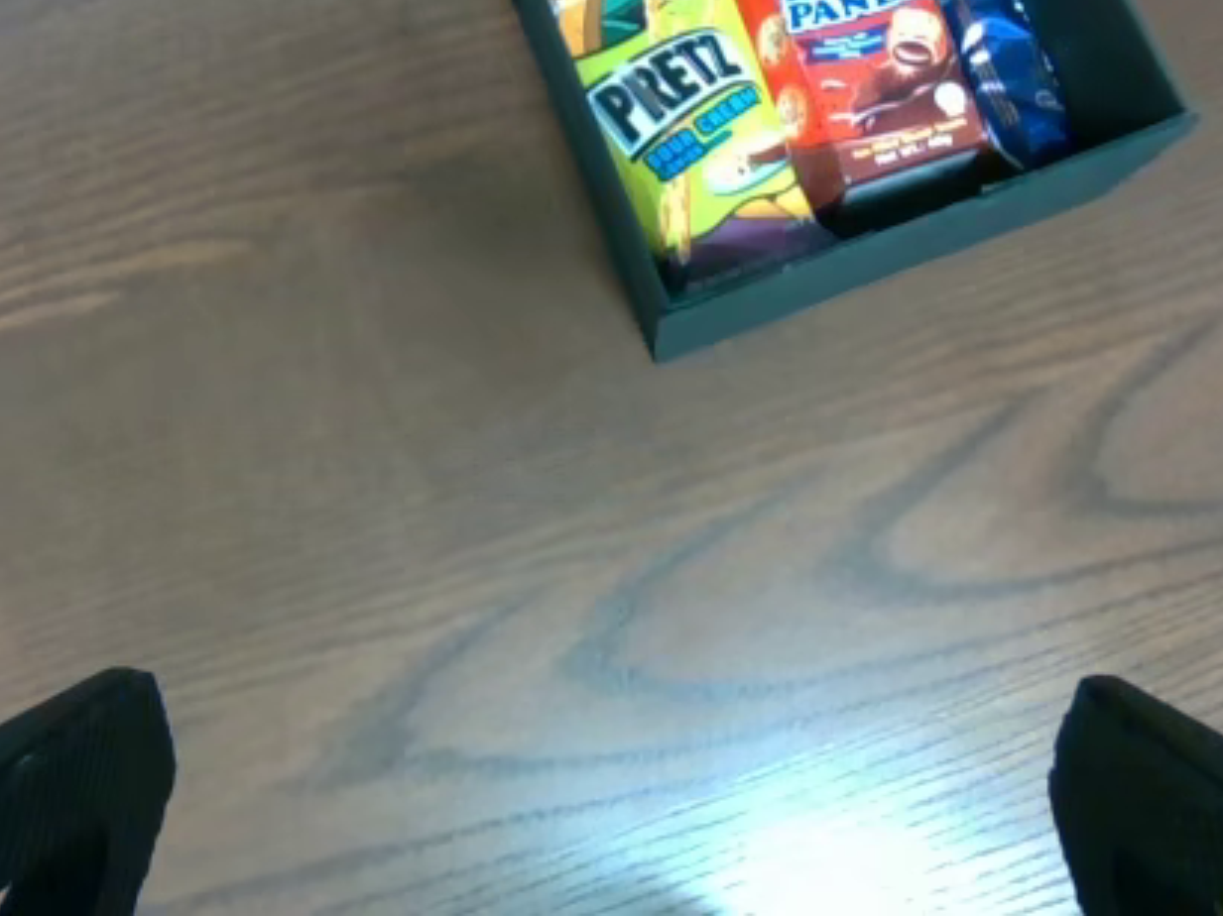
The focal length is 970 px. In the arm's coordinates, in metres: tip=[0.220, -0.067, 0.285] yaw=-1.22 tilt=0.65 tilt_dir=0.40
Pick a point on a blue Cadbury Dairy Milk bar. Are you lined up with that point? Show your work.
Blue Cadbury Dairy Milk bar: pixel (1007, 66)
Where the gripper would land if lowered vertically: (629, 612)
Gap right in the picture ≈ 0.149 m
Gap up in the picture ≈ 0.213 m
Picture right, in the arm's axes = (cos(yaw), sin(yaw)) = (cos(-1.22), sin(-1.22)) = (0.344, -0.939)
Picture up, in the arm's axes = (-sin(yaw), cos(yaw)) = (0.939, 0.344)
Move = gap right × picture right + gap up × picture up = 0.149 × (0.344, -0.939) + 0.213 × (0.939, 0.344) = (0.251, -0.067) m
New position = tip + move = (0.220, -0.067) + (0.251, -0.067) = (0.471, -0.134) m
Distance to move = √(0.251² + (-0.067)²) = 0.260 m
Lined up (within 0.02 m)? 0.260 ≥ 0.02, so no
